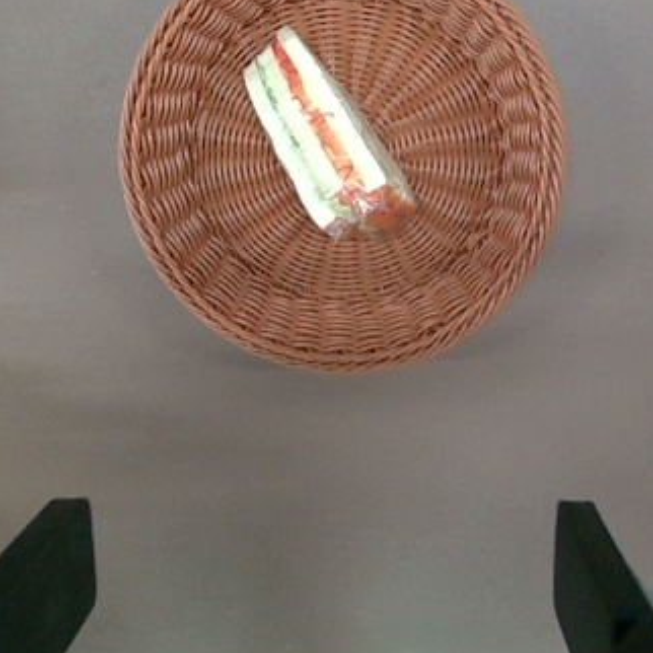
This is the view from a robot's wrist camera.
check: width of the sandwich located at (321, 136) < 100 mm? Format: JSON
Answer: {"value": true}
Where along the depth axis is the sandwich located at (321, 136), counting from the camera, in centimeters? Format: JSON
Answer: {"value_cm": 47}
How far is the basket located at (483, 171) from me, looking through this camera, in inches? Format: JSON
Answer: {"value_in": 22}
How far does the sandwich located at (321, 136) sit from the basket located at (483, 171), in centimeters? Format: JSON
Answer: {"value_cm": 14}
